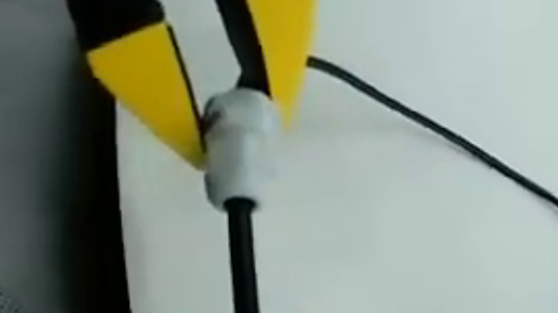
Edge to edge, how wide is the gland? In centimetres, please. 1.7
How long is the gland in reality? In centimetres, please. 3.1
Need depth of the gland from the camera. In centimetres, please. 11.7
